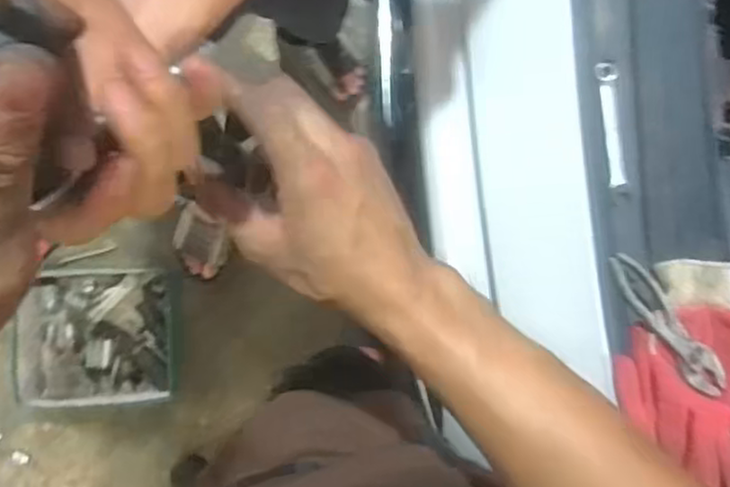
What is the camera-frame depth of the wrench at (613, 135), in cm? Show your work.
Opposite edges: (604, 62), (621, 193)
True size across the view ≈ 11.7 cm
Size in pixels = √((621 - 604)² + (193 - 62)²) = 132 px
Focal length ≈ 710 px
Distance from the camera = focal length · true size / size in pixels = 710 · 11.7 / 132 = 62.9 cm
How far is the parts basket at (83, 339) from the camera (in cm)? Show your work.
Opposite edges: (12, 339), (172, 339)
True size across the view ≈ 29.5 cm
Size in pixels = 172 - 12 = 160 px
Distance from the camera = focal length · true size / size in pixels = 710 · 29.5 / 160 = 130.9 cm
